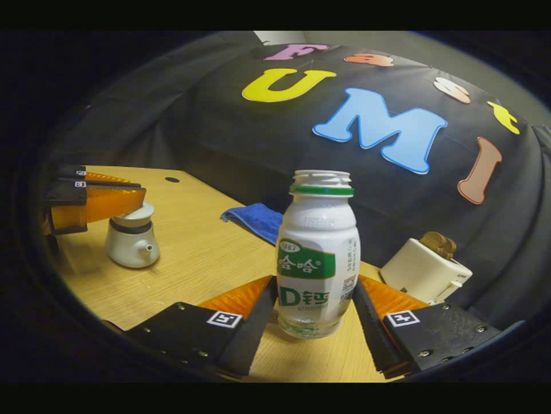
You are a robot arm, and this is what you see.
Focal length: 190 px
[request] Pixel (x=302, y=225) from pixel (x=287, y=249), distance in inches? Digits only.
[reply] 0.8
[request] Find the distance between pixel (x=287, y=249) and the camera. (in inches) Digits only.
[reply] 4.4
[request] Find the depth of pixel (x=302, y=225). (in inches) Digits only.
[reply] 4.2
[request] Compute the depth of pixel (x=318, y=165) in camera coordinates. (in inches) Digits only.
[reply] 21.3
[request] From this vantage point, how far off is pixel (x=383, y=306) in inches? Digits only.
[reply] 3.2
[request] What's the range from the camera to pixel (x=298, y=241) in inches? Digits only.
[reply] 4.2
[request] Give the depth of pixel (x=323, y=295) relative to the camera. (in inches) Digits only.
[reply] 4.2
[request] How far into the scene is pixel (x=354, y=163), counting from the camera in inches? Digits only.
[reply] 19.5
